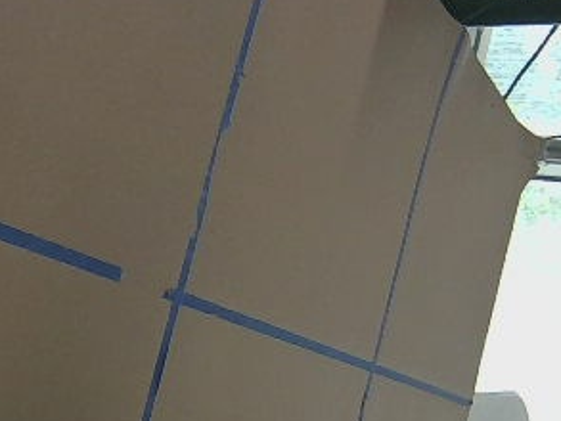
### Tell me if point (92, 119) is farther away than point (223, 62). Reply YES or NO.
NO.

